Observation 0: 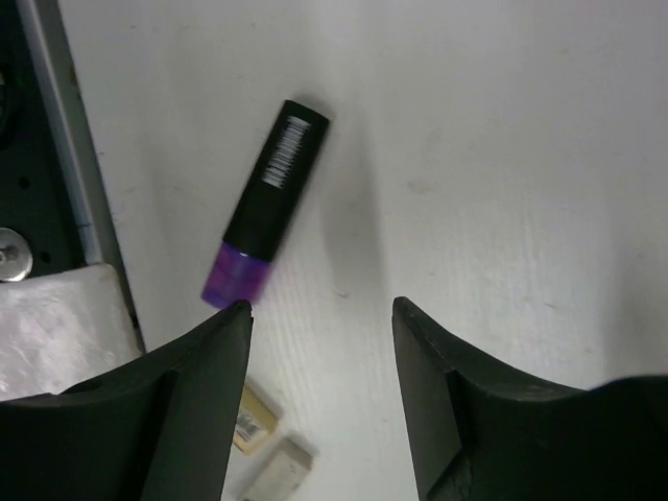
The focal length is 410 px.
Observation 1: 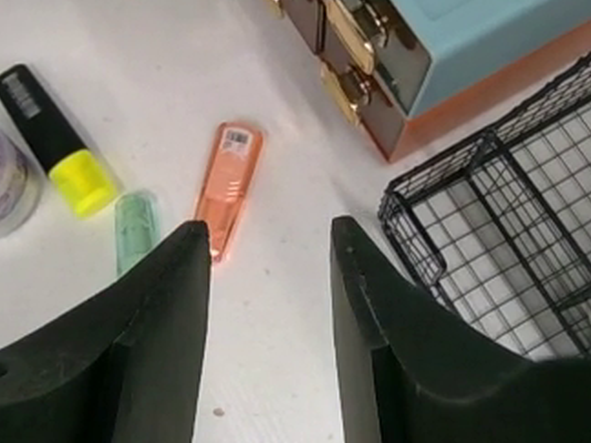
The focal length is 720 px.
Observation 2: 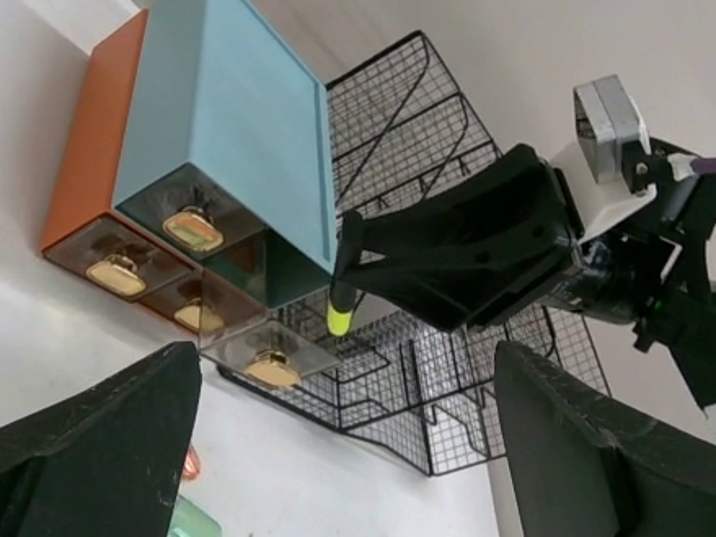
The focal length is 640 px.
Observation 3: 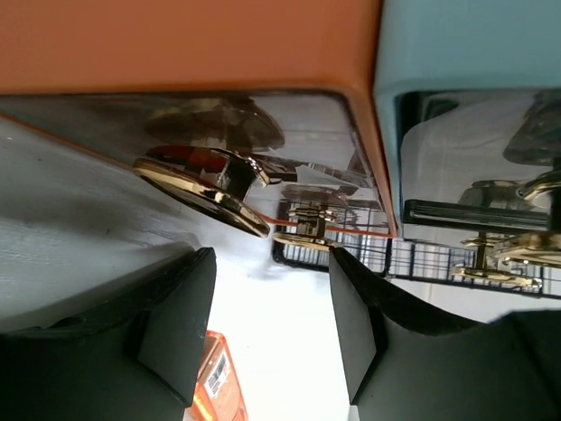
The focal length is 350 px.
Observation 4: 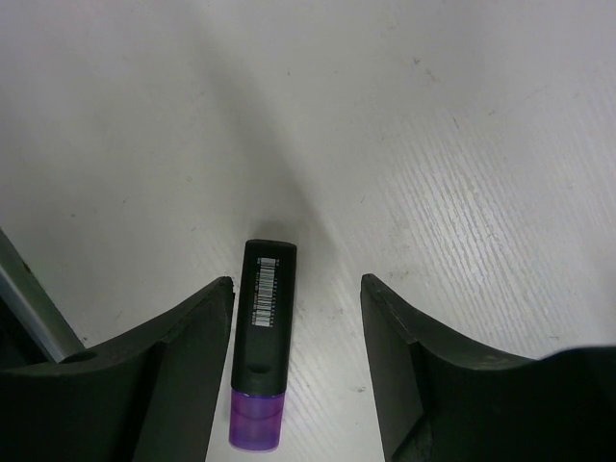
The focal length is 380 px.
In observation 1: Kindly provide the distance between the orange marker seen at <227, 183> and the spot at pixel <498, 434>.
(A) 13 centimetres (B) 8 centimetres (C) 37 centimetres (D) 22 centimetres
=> (C)
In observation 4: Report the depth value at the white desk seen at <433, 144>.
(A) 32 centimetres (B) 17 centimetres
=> (B)
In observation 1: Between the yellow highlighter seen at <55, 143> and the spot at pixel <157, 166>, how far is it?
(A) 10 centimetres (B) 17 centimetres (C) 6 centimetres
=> (C)
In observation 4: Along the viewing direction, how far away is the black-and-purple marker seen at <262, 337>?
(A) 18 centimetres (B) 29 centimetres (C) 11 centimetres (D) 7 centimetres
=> (A)
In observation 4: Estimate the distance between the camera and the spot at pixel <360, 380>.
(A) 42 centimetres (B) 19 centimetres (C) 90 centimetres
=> (B)
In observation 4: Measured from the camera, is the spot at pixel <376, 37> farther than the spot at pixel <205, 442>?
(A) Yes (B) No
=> (A)
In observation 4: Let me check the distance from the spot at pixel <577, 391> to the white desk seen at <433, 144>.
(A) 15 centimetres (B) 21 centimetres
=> (A)
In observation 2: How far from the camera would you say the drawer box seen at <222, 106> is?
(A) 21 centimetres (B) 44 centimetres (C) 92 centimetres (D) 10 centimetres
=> (B)
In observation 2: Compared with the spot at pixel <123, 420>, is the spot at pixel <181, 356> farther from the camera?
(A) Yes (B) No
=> (A)
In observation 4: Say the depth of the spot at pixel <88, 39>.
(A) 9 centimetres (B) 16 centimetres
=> (B)
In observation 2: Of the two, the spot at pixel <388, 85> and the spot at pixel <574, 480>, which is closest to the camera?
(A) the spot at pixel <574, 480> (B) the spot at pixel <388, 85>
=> (A)
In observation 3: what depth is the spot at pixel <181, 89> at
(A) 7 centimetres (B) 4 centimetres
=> (B)
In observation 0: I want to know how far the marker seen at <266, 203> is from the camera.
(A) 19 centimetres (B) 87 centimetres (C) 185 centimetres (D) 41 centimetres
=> (A)
